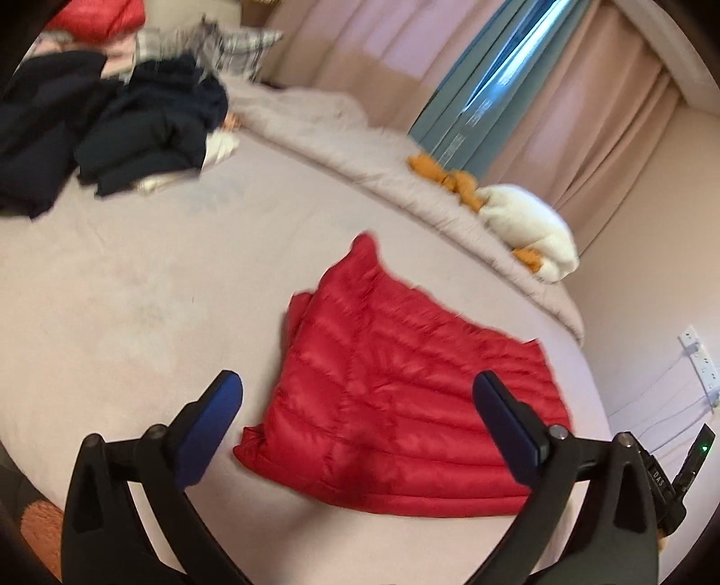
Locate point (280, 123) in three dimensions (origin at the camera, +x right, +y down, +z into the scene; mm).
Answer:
(-218, -472, 631)

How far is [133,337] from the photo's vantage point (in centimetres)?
18.9

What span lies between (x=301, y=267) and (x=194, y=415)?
313 mm

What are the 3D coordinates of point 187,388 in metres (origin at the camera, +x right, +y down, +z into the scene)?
(-0.147, 0.079, 0.193)

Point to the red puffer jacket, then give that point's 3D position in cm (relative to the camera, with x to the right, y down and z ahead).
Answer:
(405, 405), at (3.5, 8.4, 19.7)

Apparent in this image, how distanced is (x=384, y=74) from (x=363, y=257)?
1277mm

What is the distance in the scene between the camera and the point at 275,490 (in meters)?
0.172

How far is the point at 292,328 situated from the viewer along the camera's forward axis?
9.58 inches

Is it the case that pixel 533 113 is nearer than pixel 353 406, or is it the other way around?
pixel 353 406

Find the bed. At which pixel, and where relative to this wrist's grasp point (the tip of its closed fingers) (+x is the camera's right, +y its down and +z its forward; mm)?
(135, 293), offset (-231, -37, 86)

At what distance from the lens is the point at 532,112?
0.940 metres

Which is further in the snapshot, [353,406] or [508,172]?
[508,172]

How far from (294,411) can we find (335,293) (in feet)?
0.346

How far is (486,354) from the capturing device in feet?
1.019

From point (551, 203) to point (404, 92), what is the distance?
974 millimetres

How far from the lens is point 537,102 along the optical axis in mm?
897

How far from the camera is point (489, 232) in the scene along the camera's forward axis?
2.704 ft

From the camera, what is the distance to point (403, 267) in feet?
1.680

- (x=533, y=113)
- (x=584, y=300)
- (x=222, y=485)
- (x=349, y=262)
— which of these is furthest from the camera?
(x=584, y=300)
